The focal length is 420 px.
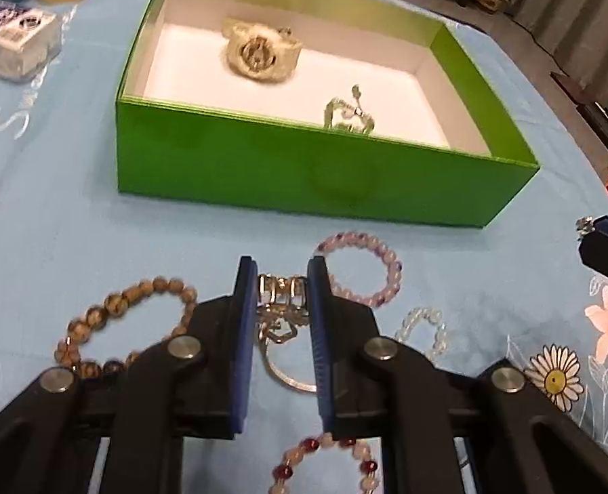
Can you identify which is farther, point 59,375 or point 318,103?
point 318,103

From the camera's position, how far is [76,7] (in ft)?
1.017

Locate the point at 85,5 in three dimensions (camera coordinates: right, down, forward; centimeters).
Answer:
(-21.5, -22.6, 31.4)

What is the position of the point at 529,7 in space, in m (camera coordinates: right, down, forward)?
(1.599, -1.540, 2.198)

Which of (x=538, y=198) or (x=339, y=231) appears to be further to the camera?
(x=538, y=198)

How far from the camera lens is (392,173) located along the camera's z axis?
241 mm

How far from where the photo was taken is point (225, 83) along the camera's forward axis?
12.26 inches

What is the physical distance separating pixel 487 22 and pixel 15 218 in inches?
104.44

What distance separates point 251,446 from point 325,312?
0.407 feet

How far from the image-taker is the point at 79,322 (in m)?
0.179

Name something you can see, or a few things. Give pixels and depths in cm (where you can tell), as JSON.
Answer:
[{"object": "clear bead bracelet", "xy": [423, 329]}, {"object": "cream watch", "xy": [261, 56], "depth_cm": 31.0}, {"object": "brown bead bracelet", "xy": [125, 326]}, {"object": "small silver ring charm", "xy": [278, 292]}, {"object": "tissue pack", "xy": [6, 40], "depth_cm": 21.8}, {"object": "pink bead bracelet", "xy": [365, 268]}]

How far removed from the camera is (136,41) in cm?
19.7

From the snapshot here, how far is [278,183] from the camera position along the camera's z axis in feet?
0.781

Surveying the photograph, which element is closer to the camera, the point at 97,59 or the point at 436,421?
the point at 436,421

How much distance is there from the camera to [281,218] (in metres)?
0.262

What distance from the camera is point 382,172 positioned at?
240 mm

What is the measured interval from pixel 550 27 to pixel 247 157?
282.9 centimetres

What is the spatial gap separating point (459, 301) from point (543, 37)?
2.767m
